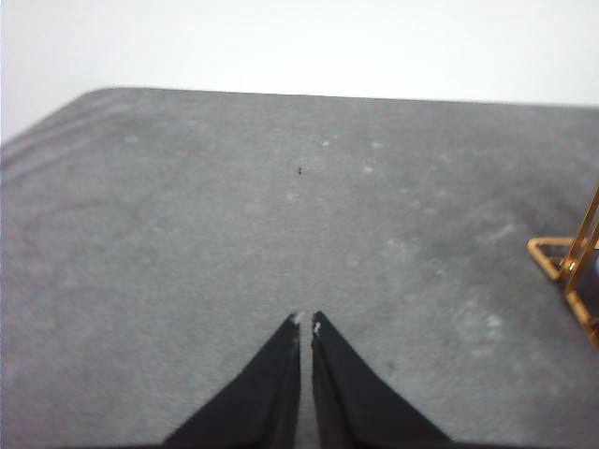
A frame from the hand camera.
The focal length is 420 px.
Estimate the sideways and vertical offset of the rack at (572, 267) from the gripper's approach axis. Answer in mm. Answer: Right by 191 mm and down by 67 mm.
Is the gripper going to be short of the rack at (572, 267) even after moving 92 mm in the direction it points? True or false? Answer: True.
